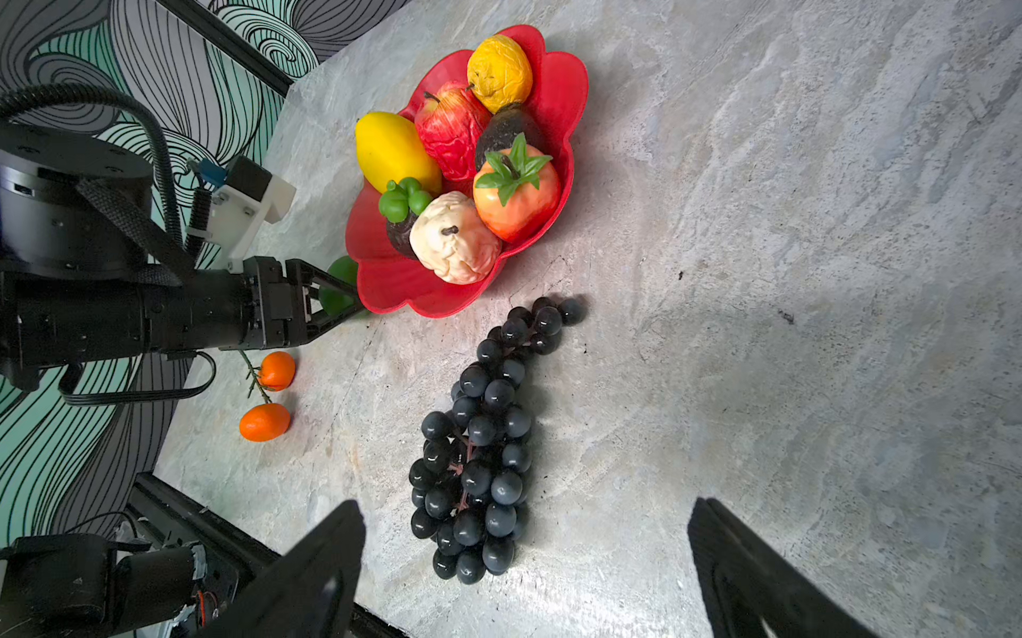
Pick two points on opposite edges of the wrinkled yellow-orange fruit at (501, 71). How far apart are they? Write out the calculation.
Real span: about 5.0 cm
Edge pixels: (469, 84), (527, 61)
Apparent span = sqrt((527 - 469)^2 + (84 - 61)^2) = 62 px
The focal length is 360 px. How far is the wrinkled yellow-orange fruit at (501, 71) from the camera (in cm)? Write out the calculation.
Depth = focal length * real span / apparent span = 360 * 5.0 / 62 = 29.0 cm
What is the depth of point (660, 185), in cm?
25.1
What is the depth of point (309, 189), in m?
0.55
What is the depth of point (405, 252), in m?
0.32
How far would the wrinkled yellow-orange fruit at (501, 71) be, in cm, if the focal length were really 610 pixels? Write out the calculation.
Depth = focal length * real span / apparent span = 610 * 5.0 / 62 = 49.2 cm
